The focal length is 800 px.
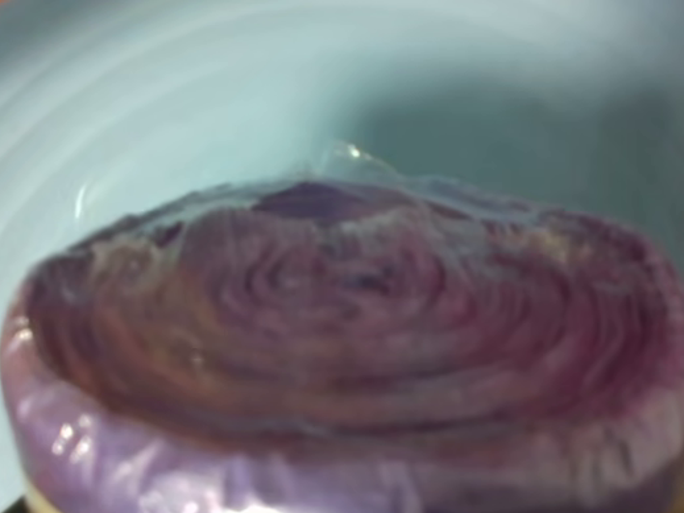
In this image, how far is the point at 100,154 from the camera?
15.4 centimetres

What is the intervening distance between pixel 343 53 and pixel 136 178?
0.047m

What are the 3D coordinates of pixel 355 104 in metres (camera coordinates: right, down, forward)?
(0.003, -0.030, 0.162)

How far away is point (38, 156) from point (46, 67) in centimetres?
1.7

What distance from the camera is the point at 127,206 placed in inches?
6.29

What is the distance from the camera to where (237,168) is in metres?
0.162

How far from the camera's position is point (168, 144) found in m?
0.157

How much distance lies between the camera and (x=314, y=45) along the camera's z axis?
15.5 cm

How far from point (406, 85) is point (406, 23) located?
0.040 feet

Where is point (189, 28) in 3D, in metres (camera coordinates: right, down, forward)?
(-0.028, -0.042, 0.147)

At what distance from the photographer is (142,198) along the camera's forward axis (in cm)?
16.0

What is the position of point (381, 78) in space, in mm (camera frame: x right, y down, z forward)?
(8, -35, 161)

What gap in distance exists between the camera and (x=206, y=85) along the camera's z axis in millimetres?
153

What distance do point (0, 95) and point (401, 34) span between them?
0.246 feet

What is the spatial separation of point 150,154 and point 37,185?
2.2 centimetres

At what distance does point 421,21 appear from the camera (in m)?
0.157

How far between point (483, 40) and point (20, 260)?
0.333 feet

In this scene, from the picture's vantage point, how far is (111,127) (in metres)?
0.152
